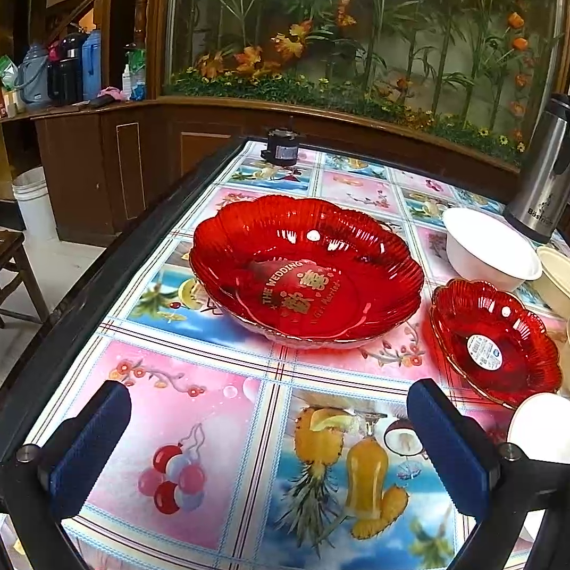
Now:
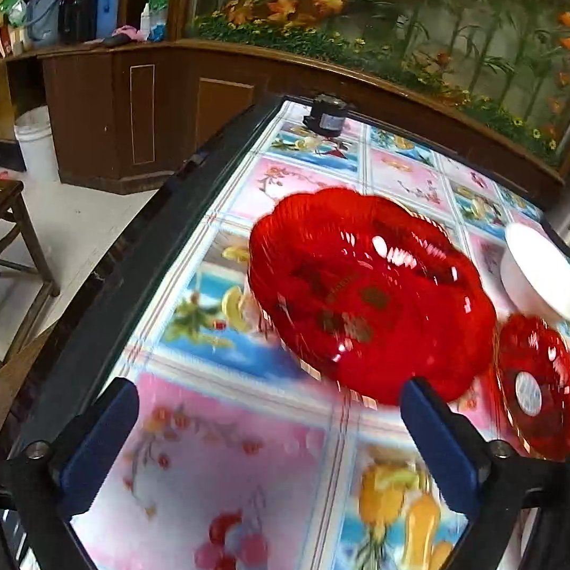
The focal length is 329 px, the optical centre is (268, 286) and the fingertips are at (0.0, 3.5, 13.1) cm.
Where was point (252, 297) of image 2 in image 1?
[201, 284]
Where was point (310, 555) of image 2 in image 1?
[246, 487]
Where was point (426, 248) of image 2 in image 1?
[356, 234]
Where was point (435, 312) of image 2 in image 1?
[369, 285]
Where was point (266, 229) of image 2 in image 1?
[210, 232]
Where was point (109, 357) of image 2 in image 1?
[85, 330]
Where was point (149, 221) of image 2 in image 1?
[123, 241]
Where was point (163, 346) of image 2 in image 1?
[129, 321]
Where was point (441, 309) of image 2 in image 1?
[375, 282]
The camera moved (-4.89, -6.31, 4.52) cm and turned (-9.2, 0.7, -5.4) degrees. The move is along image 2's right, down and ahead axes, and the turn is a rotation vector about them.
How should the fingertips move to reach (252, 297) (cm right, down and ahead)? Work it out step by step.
In image 1: (201, 284)
Lens distortion: small
With the camera's turn undone = (201, 284) rotated by (9.2, -0.7, 5.4) degrees = (199, 224)
Parallax in y = 224 − 297 = -73 px
Pixels from centre = 224 − 286 = -62 px
Depth = (focal length × move down − pixels from centre × move ahead) / parallax = (329 × (-6.31) − (-62) × 4.52) / (-73) = (-2075.99 − (-280.24)) / (-73) = -1795.75 / (-73) = 24.6 cm
Right of the camera = (x − centre x) × depth / focal length = (252 − 268) × 24.6 / 329 = -1.2 cm
Down from the camera = (y − centre y) × depth / focal length = (297 − 286) × 24.6 / 329 = 0.8 cm
From the fingertips = (right, down, depth) − fingertips = (-1.2, 0.8, 24.6) − (0.0, 3.5, 13.1) = (-1.2, -2.7, 11.5) cm
Between the fingers? no
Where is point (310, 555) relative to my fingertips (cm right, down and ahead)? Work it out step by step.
In image 1: (246, 487)
Lens distortion: too large to triangulate
Depth by eye ≈ 13.8 cm
Right of the camera ≈ 2.4 cm
Down from the camera ≈ 15.2 cm
From the fingertips = (right, down, depth) − fingertips = (2.4, 15.2, 13.8) − (0.0, 3.5, 13.1) = (2.4, 11.7, 0.7) cm
Between the fingers? no
